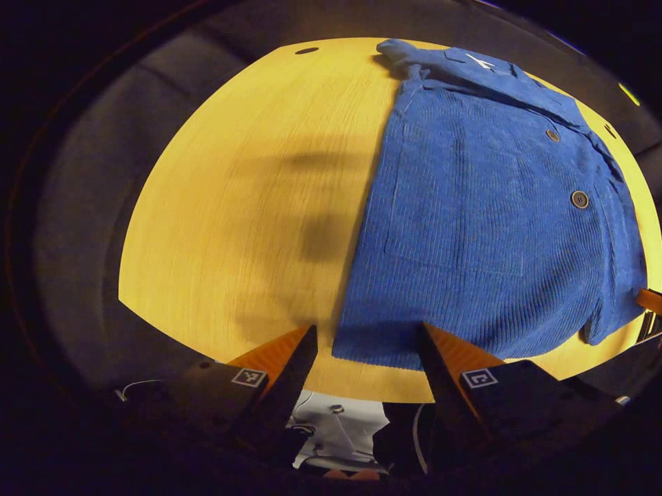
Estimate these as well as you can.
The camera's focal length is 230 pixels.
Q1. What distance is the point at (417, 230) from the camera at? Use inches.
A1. That's 6.0 in.

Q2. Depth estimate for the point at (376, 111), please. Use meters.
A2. About 0.194 m from the camera.

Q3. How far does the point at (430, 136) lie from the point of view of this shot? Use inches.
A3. I'd estimate 6.6 in.

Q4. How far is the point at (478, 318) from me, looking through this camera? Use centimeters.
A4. It's 12.6 cm away.

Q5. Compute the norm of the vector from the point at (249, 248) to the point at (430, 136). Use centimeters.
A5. They're about 20.0 cm apart.

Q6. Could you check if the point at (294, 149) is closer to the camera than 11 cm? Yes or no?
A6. no

